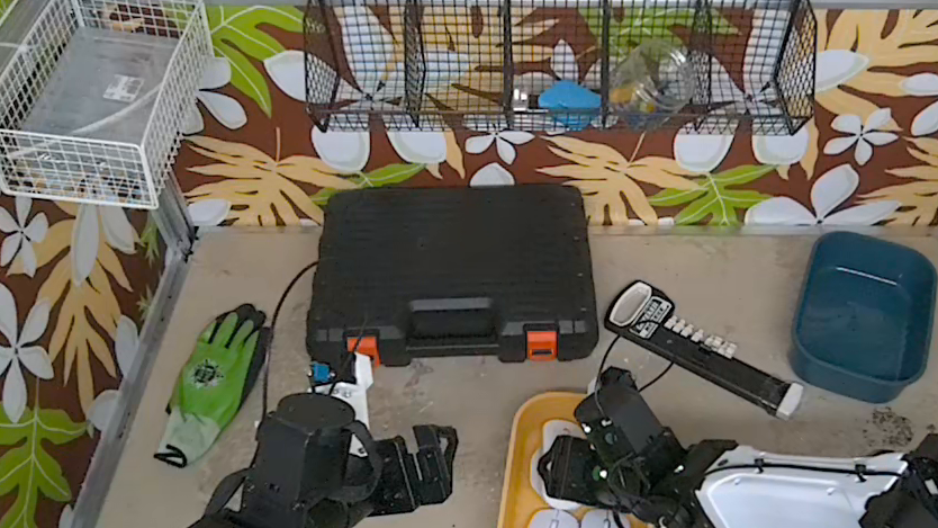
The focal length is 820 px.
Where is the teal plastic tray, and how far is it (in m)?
(867, 302), 1.167 m
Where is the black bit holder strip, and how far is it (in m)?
(640, 309), 1.122 m
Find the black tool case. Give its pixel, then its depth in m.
(506, 270), 1.081 m
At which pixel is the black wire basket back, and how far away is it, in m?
(429, 42), 0.994 m
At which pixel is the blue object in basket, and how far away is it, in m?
(573, 105), 0.957 m
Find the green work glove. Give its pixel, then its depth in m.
(230, 356), 1.064 m
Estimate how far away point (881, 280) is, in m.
1.158
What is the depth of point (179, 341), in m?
1.112
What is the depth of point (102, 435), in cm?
105.9
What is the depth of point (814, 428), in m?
1.022
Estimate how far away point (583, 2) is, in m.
0.946
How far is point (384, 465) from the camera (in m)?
0.688
